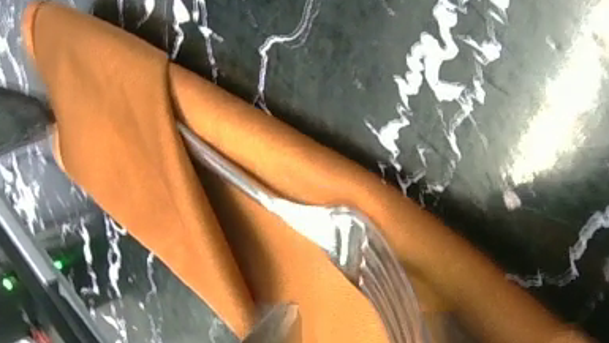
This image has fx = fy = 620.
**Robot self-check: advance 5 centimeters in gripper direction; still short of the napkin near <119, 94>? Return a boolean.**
True

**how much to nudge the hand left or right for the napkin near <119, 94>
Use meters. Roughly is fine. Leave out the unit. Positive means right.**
-0.08

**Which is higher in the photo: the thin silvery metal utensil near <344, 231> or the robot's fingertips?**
The thin silvery metal utensil near <344, 231>

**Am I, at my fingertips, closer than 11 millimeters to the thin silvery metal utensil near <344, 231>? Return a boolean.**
False

